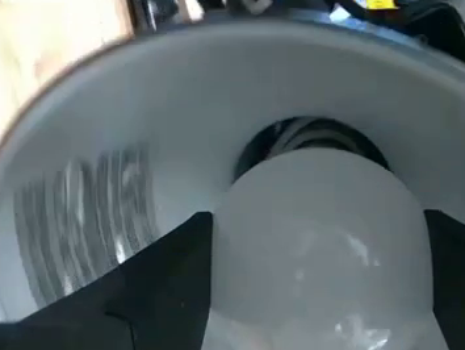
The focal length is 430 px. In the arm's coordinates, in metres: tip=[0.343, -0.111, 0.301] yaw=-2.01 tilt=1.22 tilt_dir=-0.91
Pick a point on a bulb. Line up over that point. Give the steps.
Bulb: pixel (318, 265)
Going straight down, the gripper lands at: (321, 229)
Gap right in the image ≈ -0.011 m
Gap up in the image ≈ -0.014 m
Image right, in the arm's axes = (cos(yaw), sin(yaw)) = (cos(-2.01), sin(-2.01)) = (-0.425, -0.905)
Image up, in the arm's axes = (-sin(yaw), cos(yaw)) = (0.905, -0.425)
Move = gap right × image right + gap up × image up = -0.011 × (-0.425, -0.905) + (-0.014) × (0.905, -0.425) = (-0.008, 0.016) m
New position = tip + move = (0.343, -0.111) + (-0.008, 0.016) = (0.335, -0.095) m
Length of the move = √((-0.008)² + 0.016²) = 0.018 m
Lined up already (within 0.02 m)? 0.018 < 0.02, so yes
